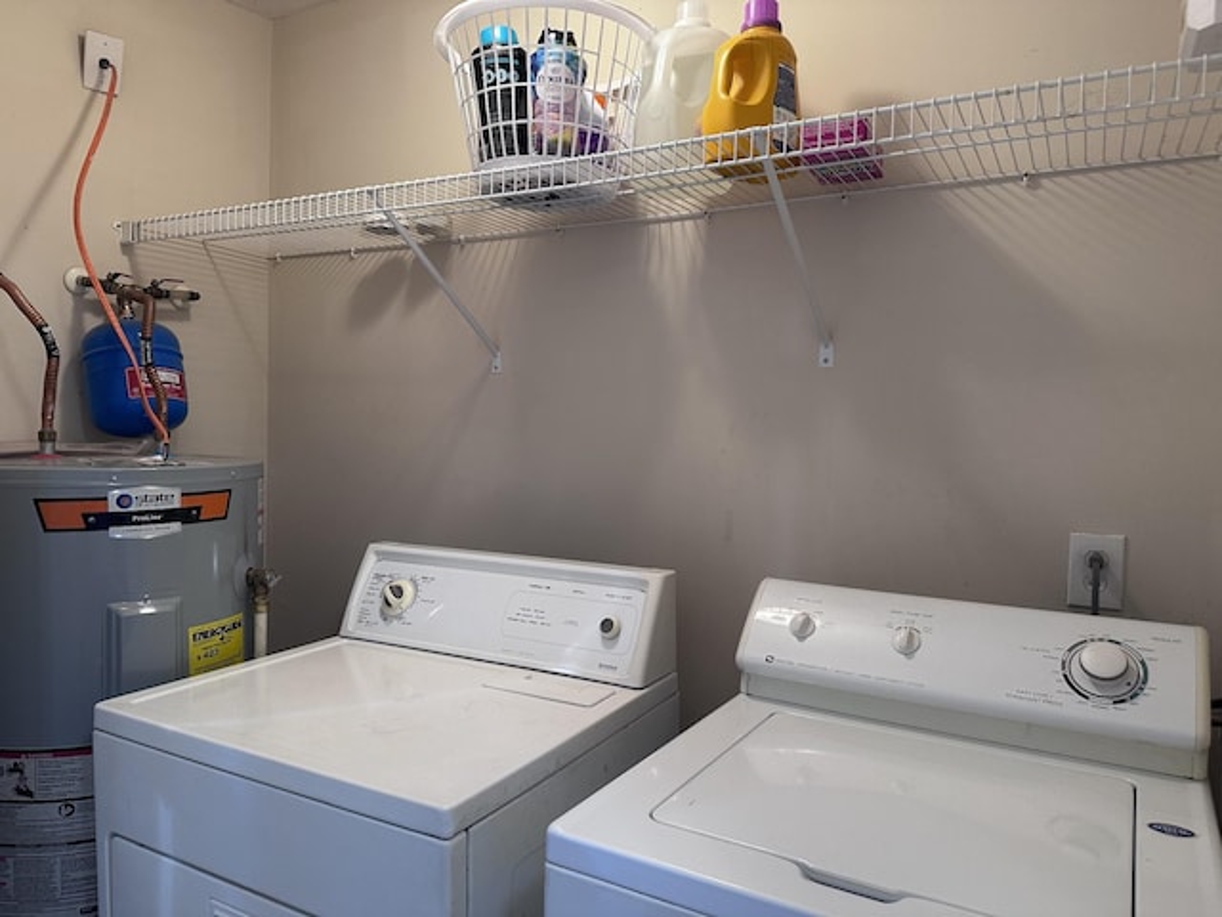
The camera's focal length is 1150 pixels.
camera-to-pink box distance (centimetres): 168
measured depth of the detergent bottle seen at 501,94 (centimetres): 176
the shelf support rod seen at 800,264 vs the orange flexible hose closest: shelf support rod
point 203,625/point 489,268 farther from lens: point 489,268
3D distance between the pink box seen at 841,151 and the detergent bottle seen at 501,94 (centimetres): 52
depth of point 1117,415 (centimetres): 168
